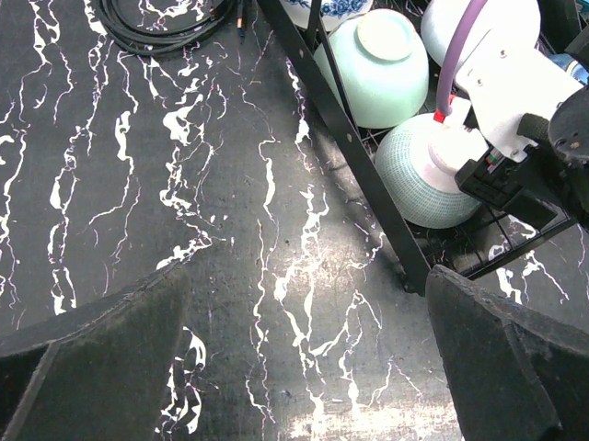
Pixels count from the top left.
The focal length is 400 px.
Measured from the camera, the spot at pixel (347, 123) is 14 in away.
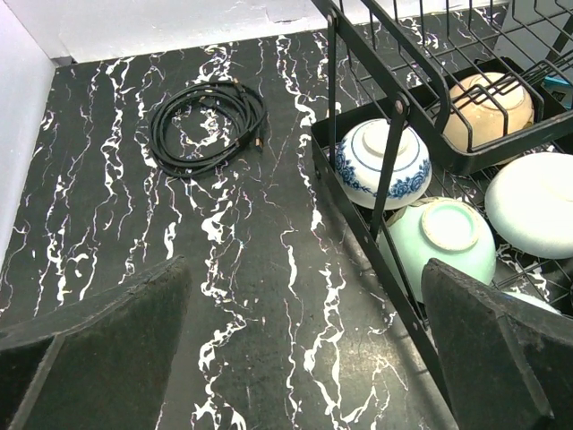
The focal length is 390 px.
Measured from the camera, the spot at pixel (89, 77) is 25 in away.
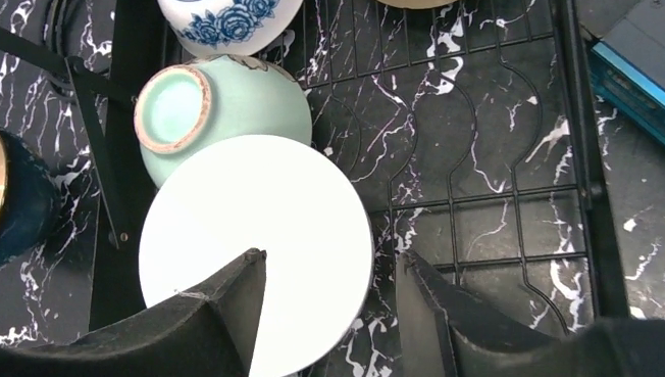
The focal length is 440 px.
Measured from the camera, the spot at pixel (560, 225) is 10 in away.
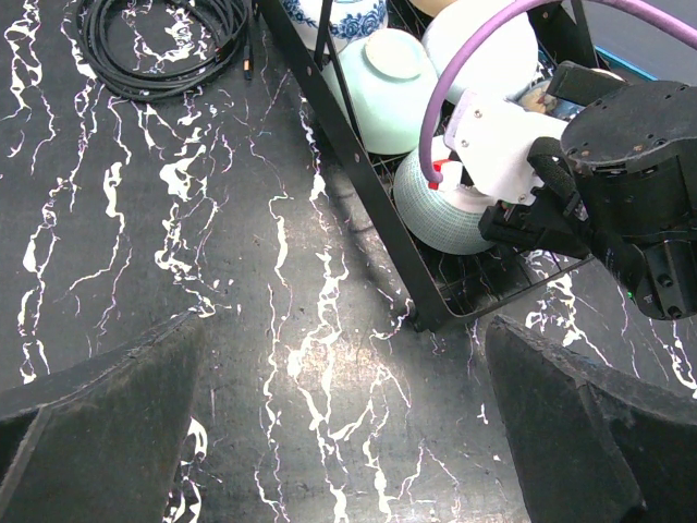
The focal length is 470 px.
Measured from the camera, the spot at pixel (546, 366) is 4 in away.
